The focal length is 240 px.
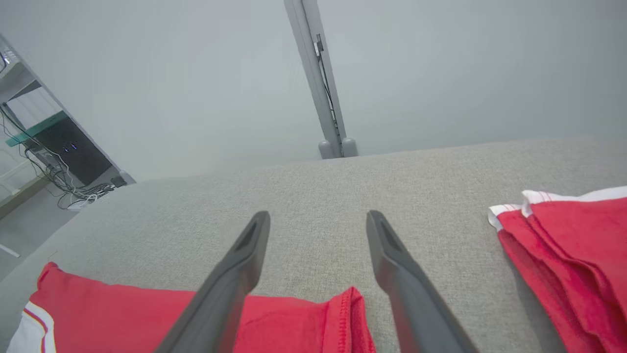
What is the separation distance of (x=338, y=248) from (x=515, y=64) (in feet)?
1.779

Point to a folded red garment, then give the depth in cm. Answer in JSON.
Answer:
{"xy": [568, 255], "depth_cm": 14.4}

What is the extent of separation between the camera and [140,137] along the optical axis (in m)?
0.892

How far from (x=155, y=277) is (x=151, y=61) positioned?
683 millimetres

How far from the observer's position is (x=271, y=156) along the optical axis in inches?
31.17

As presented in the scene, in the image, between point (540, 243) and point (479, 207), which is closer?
point (540, 243)

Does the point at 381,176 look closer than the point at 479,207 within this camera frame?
No

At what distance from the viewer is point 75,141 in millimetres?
1532

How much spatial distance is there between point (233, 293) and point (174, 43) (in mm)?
784

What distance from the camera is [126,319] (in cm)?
23.2

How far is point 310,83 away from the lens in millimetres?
607

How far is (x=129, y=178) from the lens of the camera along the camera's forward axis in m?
1.069

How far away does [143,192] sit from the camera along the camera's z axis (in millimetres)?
522

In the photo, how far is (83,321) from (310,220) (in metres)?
0.264

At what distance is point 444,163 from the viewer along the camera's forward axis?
0.307 m

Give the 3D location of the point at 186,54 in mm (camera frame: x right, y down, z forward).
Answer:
(-337, -378, 640)

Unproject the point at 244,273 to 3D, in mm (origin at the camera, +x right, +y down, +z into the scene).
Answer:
(-22, 25, 77)

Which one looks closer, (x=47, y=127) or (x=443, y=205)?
(x=443, y=205)
